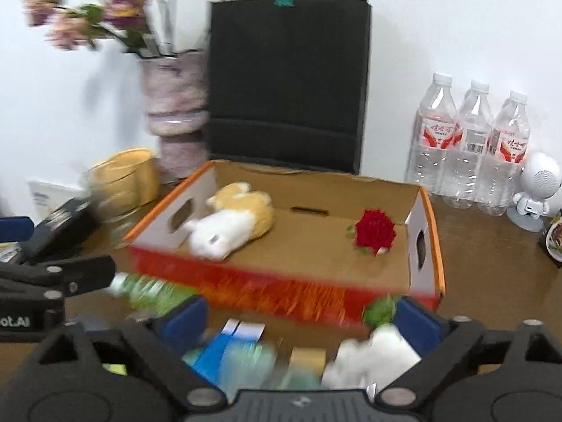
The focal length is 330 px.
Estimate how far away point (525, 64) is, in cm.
41.7
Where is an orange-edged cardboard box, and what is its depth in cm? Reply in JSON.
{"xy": [330, 289], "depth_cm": 28.7}
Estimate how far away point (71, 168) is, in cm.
83.7
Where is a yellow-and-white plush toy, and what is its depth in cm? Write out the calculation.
Location: (241, 217)
Endpoints: (189, 245), (268, 195)
Apparent span = √((268 - 189)² + (245 - 195)²) = 93 px
Real span ≈ 12.3 cm
Depth = focal length × real span / apparent span = 330 × 12.3 / 93 = 43.6 cm
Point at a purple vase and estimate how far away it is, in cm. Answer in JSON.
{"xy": [174, 81], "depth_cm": 49.7}
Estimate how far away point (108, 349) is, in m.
0.073
